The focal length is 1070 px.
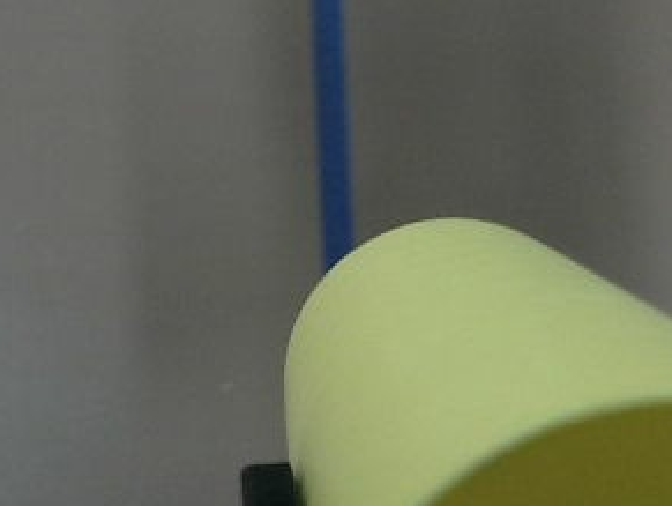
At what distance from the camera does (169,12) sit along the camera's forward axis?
32.0 centimetres

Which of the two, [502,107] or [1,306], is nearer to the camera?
[1,306]

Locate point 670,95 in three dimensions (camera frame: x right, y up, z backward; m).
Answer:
(0.107, 0.051, -0.353)

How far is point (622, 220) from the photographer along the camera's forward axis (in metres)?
0.351

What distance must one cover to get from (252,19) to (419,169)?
0.229ft

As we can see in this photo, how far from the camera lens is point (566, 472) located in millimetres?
183

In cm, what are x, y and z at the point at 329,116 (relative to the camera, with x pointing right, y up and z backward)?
(-0.2, 4.2, -33.1)

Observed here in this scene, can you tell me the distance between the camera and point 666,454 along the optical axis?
171 millimetres

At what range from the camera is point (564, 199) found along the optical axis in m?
0.347

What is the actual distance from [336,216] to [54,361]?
9.6cm

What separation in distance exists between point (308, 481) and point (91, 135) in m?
0.196

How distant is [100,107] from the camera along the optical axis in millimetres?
318

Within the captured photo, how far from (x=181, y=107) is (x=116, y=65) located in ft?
0.077

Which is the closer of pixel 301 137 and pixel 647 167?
pixel 301 137

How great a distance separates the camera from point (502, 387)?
0.129m

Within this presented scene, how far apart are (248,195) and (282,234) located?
0.016 meters

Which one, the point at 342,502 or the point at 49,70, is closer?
the point at 342,502

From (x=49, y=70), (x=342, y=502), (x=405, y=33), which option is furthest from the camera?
(x=405, y=33)

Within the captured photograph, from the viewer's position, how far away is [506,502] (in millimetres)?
188

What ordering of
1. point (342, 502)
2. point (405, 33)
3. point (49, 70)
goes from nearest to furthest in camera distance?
point (342, 502), point (49, 70), point (405, 33)

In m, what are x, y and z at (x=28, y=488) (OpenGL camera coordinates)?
(-0.091, -0.070, -0.319)

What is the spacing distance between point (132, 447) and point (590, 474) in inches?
6.98

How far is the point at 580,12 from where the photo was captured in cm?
34.6
